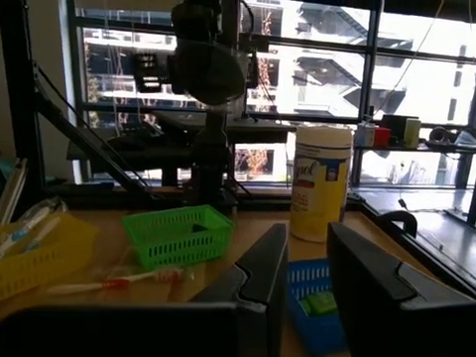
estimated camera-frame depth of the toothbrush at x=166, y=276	445 millimeters
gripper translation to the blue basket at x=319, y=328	right: 31 millimeters; down: 214 millimeters; forward: 168 millimeters
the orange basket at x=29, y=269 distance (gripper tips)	439 millimeters
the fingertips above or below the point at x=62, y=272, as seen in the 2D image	above
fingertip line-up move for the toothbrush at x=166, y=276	left: 170 millimeters; down: 227 millimeters
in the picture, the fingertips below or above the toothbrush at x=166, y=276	above
